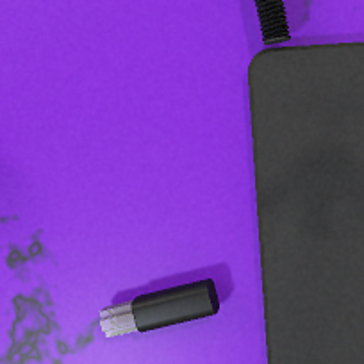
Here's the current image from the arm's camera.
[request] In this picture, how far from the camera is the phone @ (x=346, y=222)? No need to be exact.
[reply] Looking through the camera, the phone @ (x=346, y=222) is about 25 centimetres away.
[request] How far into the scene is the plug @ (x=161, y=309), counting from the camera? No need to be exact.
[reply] The camera sees the plug @ (x=161, y=309) at a depth of 27 centimetres.
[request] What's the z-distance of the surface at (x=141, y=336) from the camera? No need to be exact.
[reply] From where the picture was taken, the surface at (x=141, y=336) is about 29 centimetres away.
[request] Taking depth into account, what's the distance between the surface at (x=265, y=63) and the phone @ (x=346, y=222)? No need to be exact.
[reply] The straight-line distance between the surface at (x=265, y=63) and the phone @ (x=346, y=222) is 7 centimetres.
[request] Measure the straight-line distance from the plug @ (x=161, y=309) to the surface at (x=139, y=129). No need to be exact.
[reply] Taking depth into account, the plug @ (x=161, y=309) and the surface at (x=139, y=129) are 8 centimetres apart.
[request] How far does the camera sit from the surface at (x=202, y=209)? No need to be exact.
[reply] Along the camera's viewing axis, the surface at (x=202, y=209) is 27 centimetres out.
